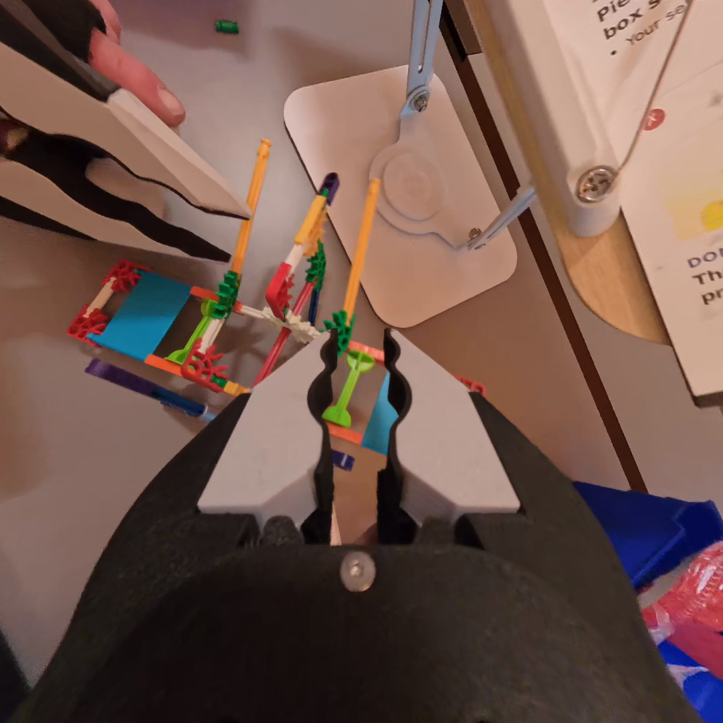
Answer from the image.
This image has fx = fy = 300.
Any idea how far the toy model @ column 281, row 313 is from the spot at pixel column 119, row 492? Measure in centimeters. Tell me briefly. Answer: Best guess: 17.3 centimetres.
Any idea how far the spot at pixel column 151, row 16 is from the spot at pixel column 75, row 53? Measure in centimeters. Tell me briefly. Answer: Best guess: 20.1 centimetres.
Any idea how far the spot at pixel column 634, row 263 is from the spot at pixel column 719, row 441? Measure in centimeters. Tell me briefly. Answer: Best guess: 43.7 centimetres.
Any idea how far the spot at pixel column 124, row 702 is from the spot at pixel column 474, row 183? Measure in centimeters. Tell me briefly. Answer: Best guess: 37.0 centimetres.
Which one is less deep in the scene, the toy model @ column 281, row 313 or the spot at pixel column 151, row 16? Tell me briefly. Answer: The toy model @ column 281, row 313 sits closer.
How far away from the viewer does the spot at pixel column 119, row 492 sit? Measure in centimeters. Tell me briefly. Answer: It's 21.1 centimetres away.
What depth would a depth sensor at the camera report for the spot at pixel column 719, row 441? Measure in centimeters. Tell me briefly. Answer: The spot at pixel column 719, row 441 sits about 37.3 centimetres away.
